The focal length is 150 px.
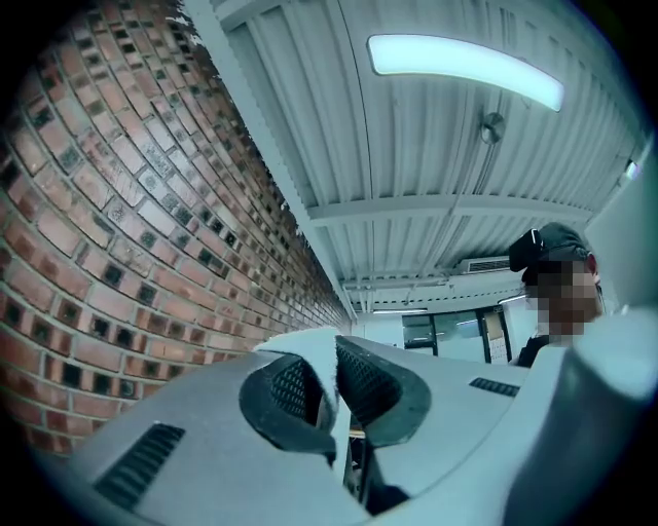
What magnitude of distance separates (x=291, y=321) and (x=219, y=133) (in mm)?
1070

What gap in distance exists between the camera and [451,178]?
109.1 cm

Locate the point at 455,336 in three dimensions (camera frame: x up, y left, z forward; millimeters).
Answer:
(-2090, -3545, 3259)

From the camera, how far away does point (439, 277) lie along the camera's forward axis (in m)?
2.07

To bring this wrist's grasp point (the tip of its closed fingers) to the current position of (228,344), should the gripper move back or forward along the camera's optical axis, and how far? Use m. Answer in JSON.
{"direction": "forward", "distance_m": 0.375}

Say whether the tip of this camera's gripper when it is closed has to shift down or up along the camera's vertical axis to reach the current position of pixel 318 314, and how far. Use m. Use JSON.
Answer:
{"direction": "down", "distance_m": 0.494}

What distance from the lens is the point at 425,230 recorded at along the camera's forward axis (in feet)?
5.57

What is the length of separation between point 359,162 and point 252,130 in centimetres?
85.0

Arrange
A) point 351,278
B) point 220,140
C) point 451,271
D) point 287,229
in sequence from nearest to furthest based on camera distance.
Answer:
point 220,140 → point 287,229 → point 451,271 → point 351,278

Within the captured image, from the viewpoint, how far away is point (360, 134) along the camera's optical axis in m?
0.93

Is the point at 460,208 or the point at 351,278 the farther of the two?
the point at 351,278

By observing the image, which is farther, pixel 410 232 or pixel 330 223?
pixel 410 232

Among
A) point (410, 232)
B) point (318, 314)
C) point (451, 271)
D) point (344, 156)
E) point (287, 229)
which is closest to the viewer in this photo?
point (287, 229)

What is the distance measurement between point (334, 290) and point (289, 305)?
1351 millimetres

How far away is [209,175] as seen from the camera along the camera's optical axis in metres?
0.43

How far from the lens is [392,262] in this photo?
7.657 feet

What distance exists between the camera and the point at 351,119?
85.6 cm

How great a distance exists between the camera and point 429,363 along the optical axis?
60 mm

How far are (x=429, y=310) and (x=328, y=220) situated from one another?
13.598 ft

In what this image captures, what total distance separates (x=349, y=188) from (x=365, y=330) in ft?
11.74

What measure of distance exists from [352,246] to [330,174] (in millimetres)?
1052

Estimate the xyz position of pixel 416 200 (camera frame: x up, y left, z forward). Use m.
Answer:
(0.559, -0.858, 1.294)

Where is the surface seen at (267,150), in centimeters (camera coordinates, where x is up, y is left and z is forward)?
(64.4, 33.9, 77.2)

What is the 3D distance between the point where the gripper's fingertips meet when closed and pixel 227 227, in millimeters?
598

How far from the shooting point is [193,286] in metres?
0.39

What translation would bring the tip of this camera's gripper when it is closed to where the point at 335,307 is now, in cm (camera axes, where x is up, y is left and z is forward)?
(-66.6, -14.0, 217.0)

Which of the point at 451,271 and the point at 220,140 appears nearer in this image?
the point at 220,140
